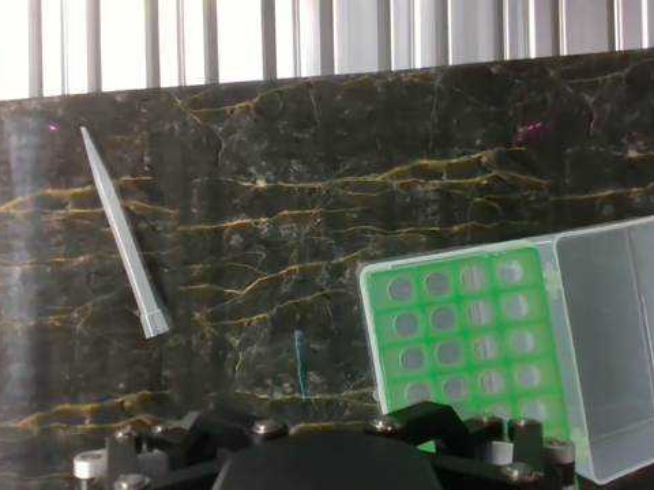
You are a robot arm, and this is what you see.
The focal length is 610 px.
Tell me the distance between the camera and the spot at (42, 74).
Answer:
42.6 centimetres.
Tell me the distance between the camera and the spot at (604, 34).
Answer:
42.6 centimetres.
Tell me the distance between the camera and the spot at (33, 222).
Answer:
42.6 centimetres.
